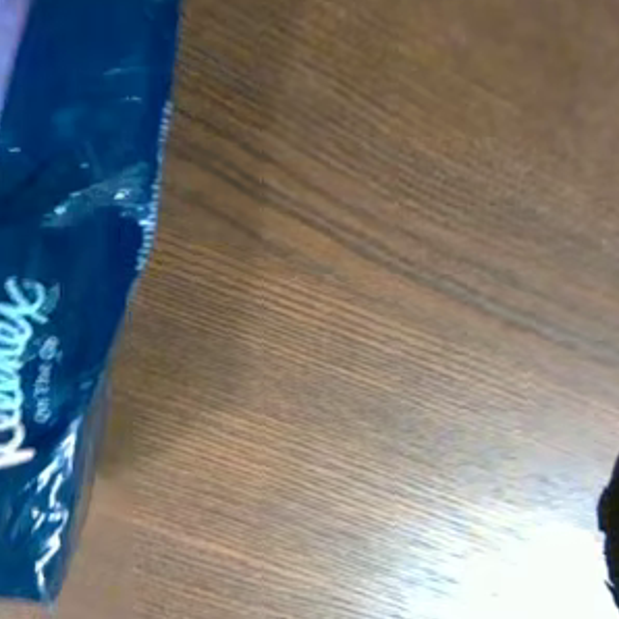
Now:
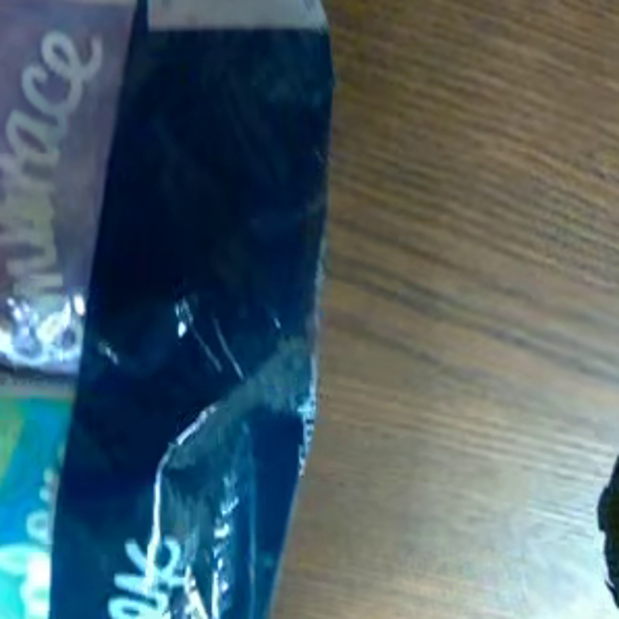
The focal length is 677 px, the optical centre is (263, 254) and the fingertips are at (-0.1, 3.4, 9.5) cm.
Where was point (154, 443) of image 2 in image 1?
[35, 212]
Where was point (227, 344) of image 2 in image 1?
[94, 153]
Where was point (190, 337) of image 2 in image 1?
[68, 143]
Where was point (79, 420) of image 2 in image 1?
out of view
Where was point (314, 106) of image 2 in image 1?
[168, 1]
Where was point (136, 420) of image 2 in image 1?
[23, 191]
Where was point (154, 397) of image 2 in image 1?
[38, 178]
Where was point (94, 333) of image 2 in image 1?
[3, 132]
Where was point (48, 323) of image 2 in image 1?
out of view
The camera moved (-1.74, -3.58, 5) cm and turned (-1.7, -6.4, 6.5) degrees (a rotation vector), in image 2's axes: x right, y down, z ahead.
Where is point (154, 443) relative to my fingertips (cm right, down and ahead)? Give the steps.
Match in image 1: (35, 212)
Lens distortion: small
Without the rotation = (35, 212) rotated by (1.7, 6.4, -6.5) degrees = (112, 215)
Parallax in y = 215 - 443 = -228 px
Pixels from centre = 215 - 254 = -39 px
Depth = (focal length × move down - pixels from centre × move ahead) / parallax = (677 × (-3.58) - (-39) × 5) / (-228) = (-2423.66 - (-195)) / (-228) = -2228.66 / (-228) = 9.8 cm
Right of the camera = (x - centre x) × depth / focal length = (154 - 263) × 9.8 / 677 = -1.6 cm
Down from the camera = (y - centre y) × depth / focal length = (443 - 254) × 9.8 / 677 = 2.7 cm
Offset = (right, down, depth) - fingertips = (-1.6, 2.7, 9.8) - (-0.1, 3.4, 9.5) = (-1.5, -0.7, 0.3) cm
Between the fingers? yes
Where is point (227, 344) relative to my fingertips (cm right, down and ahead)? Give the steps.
Match in image 1: (94, 153)
Lens distortion: small
Without the rotation = (94, 153) rotated by (1.7, 6.4, -6.5) degrees = (161, 150)
Parallax in y = 150 - 344 = -194 px
Pixels from centre = 150 - 254 = -104 px
Depth = (focal length × move down - pixels from centre × move ahead) / parallax = (677 × (-3.58) - (-104) × 5) / (-194) = (-2423.66 - (-520)) / (-194) = -1903.66 / (-194) = 9.8 cm
Right of the camera = (x - centre x) × depth / focal length = (227 - 263) × 9.8 / 677 = -0.5 cm
Down from the camera = (y - centre y) × depth / focal length = (344 - 254) × 9.8 / 677 = 1.3 cm
Offset = (right, down, depth) - fingertips = (-0.5, 1.3, 9.8) - (-0.1, 3.4, 9.5) = (-0.4, -2.1, 0.3) cm
Between the fingers? maybe
